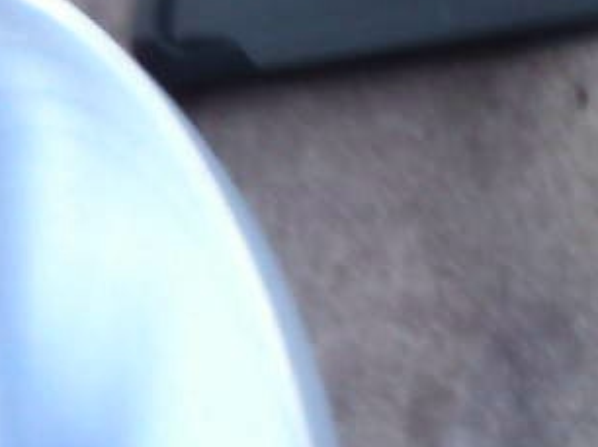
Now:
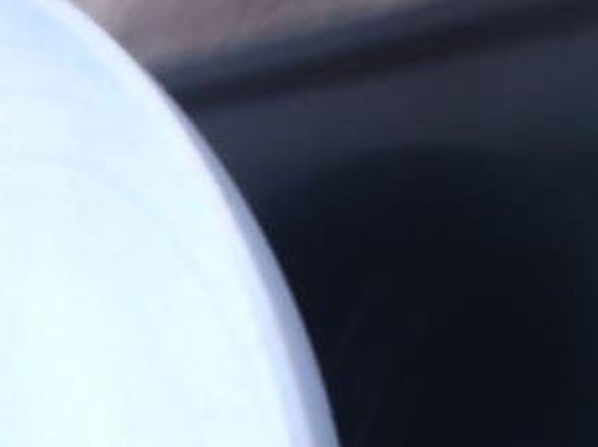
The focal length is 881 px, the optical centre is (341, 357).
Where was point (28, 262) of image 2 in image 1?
out of view
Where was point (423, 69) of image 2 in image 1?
out of view
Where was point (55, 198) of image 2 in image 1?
out of view
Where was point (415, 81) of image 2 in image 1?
out of view
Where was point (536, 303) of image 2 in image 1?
out of view
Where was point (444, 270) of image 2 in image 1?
out of view
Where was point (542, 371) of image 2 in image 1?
out of view
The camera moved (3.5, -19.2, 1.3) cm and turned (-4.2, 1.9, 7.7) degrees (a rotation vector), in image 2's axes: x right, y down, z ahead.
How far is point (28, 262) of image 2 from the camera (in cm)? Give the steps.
In image 1: out of view, so can't triangulate
Depth ≈ 16.2 cm
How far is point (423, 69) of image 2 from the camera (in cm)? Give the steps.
In image 1: out of view, so can't triangulate
Depth ≈ 17.2 cm
